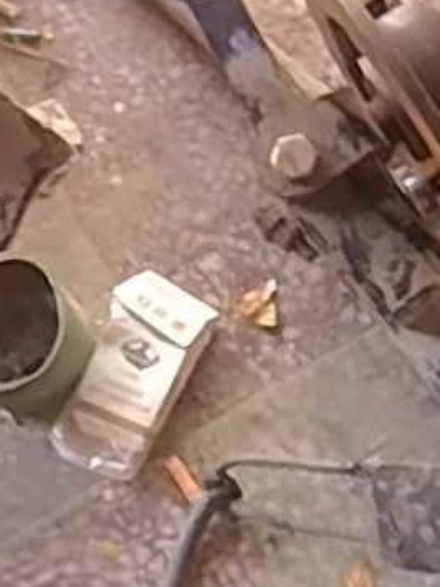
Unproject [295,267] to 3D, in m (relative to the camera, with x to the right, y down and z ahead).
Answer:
(0.051, -0.018, 0.705)

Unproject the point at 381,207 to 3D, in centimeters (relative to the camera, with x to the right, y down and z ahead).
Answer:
(9.2, -4.9, 58.8)

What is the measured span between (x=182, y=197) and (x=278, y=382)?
14.9cm

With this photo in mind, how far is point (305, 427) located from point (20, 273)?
20.6 cm

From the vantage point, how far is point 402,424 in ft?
2.181

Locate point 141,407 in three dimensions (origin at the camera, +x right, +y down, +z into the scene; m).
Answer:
(-0.048, 0.071, 0.668)

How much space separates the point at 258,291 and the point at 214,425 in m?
0.093

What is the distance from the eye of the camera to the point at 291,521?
64.7 centimetres

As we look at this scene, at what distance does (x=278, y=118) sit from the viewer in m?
0.583

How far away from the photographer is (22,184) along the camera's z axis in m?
0.668

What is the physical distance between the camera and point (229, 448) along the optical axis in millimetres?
676

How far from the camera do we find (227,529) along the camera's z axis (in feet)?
2.150

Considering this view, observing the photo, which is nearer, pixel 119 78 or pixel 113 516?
pixel 113 516

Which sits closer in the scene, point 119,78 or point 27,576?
point 27,576

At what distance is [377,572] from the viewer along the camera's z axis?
0.635 m

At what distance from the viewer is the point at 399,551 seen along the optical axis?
58.3 cm

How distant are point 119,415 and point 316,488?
0.131m

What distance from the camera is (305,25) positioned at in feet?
2.506

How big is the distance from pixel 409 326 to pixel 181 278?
0.669ft

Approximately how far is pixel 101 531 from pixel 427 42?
358mm
